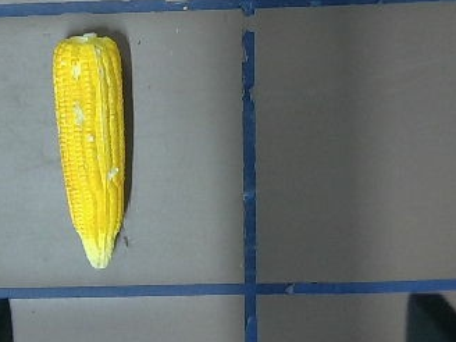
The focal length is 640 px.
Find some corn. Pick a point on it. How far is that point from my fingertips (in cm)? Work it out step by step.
Where the fingertips would meet: at (203, 311), depth ≈ 16.0 cm
Corn: at (91, 148), depth ≈ 47.3 cm
Ahead = object depth - fingertip depth = 47.3 - 16.0 = 31.3 cm
Right of the fingertips ≈ -5.8 cm
Down from the fingertips ≈ -0.8 cm
Distance = sqrt(ahead^2 + right^2 + down^2) = sqrt(31.3^2 + (-5.8)^2 + (-0.8)^2) = 31.8 cm
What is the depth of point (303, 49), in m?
0.503
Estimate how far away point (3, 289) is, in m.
0.546
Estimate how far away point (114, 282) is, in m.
0.541
